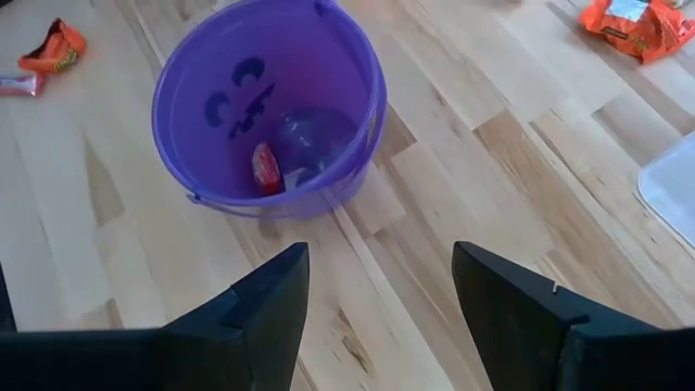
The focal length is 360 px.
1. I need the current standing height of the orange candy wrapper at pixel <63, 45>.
25 millimeters
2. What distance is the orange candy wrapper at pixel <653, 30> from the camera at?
293 millimeters
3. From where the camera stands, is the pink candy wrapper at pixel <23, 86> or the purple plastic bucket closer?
the purple plastic bucket
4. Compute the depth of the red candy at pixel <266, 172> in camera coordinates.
306 millimeters
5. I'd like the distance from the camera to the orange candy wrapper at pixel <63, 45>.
388 millimeters
